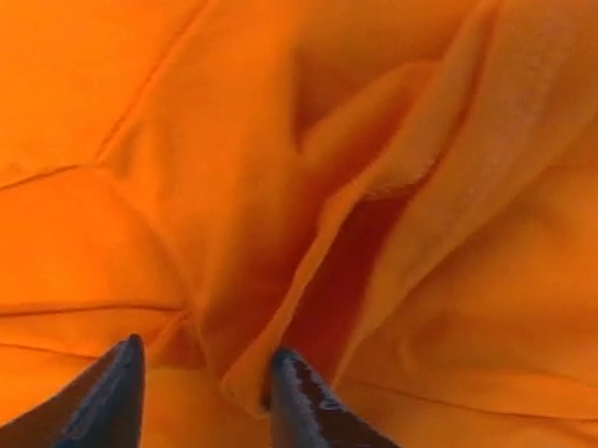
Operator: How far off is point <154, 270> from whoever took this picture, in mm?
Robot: 173 millimeters
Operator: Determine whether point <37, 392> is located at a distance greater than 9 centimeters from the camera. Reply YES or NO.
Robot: YES
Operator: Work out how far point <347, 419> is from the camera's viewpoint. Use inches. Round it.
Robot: 4 inches
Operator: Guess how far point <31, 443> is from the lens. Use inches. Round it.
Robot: 3 inches
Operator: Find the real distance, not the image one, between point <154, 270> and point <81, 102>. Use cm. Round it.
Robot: 4 centimeters
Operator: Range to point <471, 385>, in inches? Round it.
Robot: 7 inches
